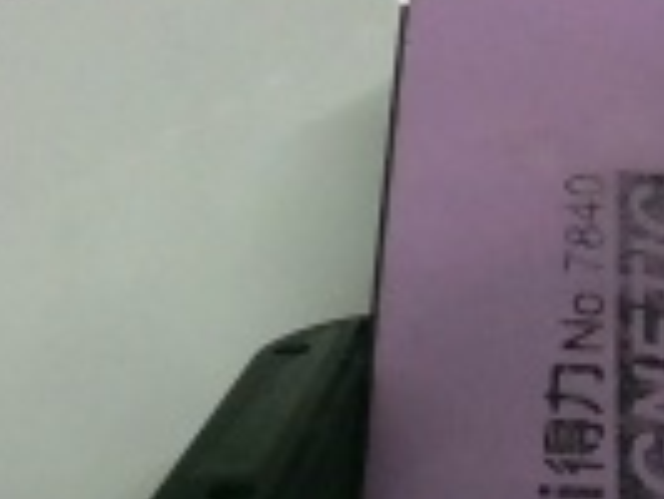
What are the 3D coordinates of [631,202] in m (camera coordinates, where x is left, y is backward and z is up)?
(-0.025, -0.090, 0.004)

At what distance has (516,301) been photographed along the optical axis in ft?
0.286

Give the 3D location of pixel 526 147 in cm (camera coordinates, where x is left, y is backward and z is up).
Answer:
(-1.7, -9.4, 0.9)

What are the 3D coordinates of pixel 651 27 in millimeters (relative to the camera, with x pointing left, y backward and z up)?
(-29, -99, 21)

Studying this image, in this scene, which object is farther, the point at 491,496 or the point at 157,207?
the point at 157,207

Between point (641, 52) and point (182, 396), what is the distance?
70 millimetres

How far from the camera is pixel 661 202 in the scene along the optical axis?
3.54 inches

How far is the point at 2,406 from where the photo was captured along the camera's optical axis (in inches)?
5.57

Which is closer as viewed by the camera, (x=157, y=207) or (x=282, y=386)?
(x=282, y=386)

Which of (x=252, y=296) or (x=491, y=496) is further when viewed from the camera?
(x=252, y=296)

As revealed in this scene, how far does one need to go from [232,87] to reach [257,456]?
0.093 metres

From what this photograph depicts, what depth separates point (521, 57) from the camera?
9.9cm

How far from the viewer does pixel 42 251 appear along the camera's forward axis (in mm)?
152

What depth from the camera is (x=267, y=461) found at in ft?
0.237

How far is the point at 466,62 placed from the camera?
100 millimetres

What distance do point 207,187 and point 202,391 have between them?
3.0 cm

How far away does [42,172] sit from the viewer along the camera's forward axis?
0.158 meters

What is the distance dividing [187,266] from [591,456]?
0.251ft

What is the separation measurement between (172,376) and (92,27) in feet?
0.192

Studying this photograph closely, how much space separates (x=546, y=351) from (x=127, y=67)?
0.318ft

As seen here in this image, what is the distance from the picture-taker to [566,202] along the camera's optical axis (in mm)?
91
